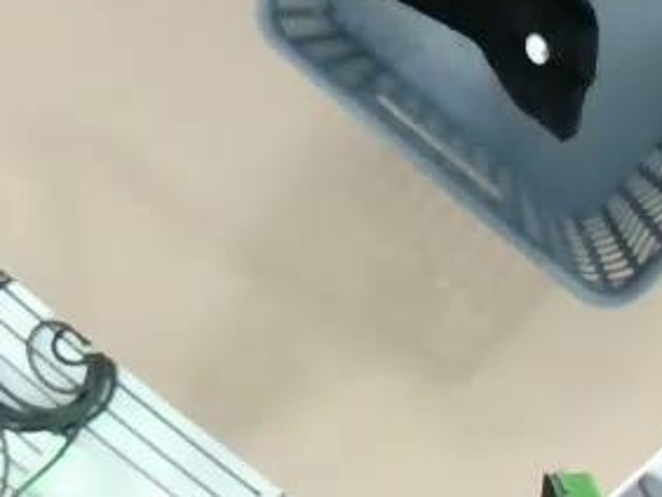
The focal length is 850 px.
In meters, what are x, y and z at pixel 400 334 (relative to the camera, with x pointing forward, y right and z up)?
(0.533, 0.043, -0.054)

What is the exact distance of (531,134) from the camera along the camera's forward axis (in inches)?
18.95

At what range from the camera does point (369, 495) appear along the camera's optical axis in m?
0.567

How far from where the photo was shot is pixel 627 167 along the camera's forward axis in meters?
0.478

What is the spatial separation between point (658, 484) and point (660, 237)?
1298 millimetres

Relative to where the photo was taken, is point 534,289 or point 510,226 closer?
point 510,226

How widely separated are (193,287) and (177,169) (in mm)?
77

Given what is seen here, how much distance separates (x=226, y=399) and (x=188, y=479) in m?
0.226

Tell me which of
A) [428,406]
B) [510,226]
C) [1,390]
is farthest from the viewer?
[1,390]

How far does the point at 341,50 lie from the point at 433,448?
270 mm

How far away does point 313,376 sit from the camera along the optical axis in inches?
21.60

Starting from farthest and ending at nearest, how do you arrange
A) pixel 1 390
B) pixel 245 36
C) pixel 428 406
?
pixel 1 390 > pixel 428 406 > pixel 245 36

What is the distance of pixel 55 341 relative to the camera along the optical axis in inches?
28.38

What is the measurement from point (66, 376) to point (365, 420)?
0.316 metres

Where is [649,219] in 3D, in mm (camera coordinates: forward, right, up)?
(412, 160, 16)

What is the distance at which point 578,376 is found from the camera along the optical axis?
52.3cm

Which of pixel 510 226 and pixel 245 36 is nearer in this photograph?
pixel 510 226

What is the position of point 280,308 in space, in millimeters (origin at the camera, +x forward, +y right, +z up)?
(539, -32, -38)

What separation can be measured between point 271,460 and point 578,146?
29.0 cm

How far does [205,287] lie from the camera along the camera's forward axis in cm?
54.3

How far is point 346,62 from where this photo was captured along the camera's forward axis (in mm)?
427

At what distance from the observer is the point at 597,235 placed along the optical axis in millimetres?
458
